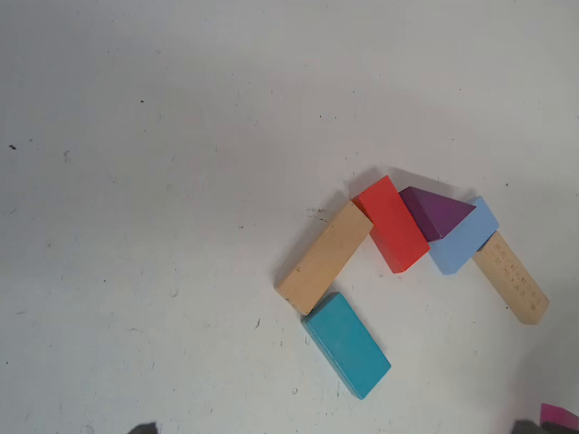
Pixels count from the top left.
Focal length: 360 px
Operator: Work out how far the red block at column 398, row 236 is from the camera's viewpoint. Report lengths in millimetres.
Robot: 256 millimetres
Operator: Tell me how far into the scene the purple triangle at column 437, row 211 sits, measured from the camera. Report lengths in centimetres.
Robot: 25.5 centimetres
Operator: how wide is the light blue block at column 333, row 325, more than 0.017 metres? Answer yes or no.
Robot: yes
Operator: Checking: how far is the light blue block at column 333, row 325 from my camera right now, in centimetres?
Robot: 22.9 centimetres
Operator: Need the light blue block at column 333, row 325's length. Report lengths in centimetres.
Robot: 6.1 centimetres
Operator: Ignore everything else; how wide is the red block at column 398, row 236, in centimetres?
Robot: 3.3 centimetres
